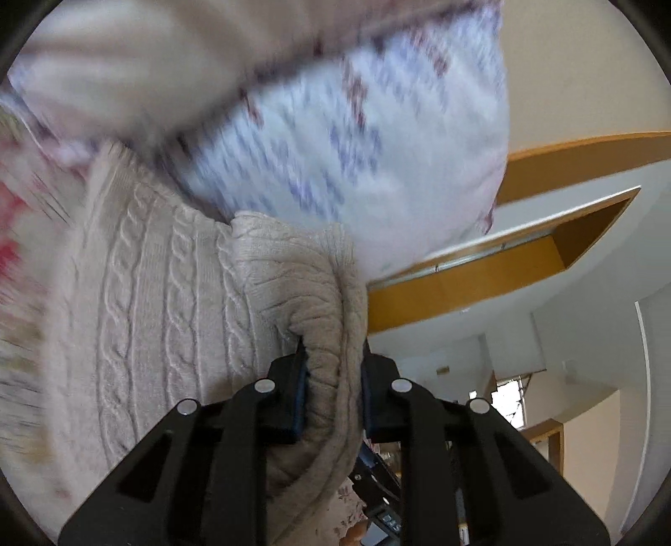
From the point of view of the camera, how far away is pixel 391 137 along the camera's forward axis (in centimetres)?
21.7

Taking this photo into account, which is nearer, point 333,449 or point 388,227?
point 333,449

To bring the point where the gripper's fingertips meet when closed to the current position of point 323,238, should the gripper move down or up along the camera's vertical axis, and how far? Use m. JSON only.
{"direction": "up", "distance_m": 0.056}

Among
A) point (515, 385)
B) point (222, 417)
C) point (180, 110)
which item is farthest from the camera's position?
point (515, 385)

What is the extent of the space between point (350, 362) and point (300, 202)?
0.192m

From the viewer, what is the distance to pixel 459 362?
11.126ft

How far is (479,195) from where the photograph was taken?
34.4 cm

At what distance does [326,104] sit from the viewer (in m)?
0.184

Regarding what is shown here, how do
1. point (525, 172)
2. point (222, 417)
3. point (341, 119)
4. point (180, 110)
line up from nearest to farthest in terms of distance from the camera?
1. point (222, 417)
2. point (180, 110)
3. point (341, 119)
4. point (525, 172)

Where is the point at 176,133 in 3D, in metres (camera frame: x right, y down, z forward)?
(-0.127, -0.113, 0.156)

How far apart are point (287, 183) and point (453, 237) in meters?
0.328

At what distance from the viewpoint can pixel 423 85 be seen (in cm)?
18.2

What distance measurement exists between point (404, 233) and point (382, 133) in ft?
0.530

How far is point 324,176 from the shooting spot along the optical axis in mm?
235

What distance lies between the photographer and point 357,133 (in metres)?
0.209

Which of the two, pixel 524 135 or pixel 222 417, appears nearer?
pixel 222 417

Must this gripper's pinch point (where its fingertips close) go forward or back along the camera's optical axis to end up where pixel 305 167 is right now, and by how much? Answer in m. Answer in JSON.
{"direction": "forward", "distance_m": 0.092}

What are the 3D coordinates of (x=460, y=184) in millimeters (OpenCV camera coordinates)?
(168, -119, 298)

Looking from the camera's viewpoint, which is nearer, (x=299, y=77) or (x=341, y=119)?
(x=299, y=77)

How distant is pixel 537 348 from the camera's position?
2.662 metres

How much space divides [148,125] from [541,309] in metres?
3.746

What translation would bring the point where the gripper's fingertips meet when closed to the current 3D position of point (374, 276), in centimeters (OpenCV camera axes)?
(6.8, -3.0, 30.0)

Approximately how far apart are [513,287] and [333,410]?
73.05 inches

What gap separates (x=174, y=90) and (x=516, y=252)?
6.520 feet

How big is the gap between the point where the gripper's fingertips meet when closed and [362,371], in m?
0.038

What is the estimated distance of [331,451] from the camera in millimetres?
80

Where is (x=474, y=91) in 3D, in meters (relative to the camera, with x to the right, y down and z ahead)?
(0.151, -0.195, 0.193)
